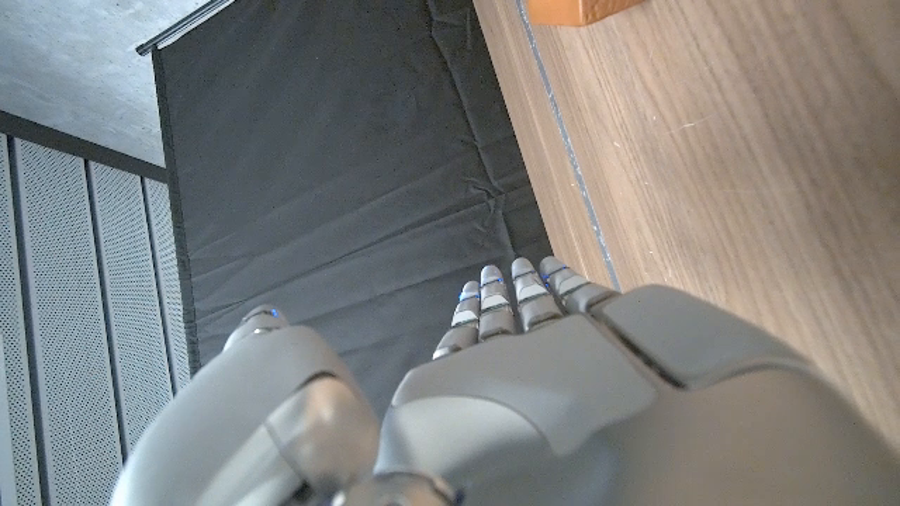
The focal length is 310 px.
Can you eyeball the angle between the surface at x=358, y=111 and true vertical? 1 deg
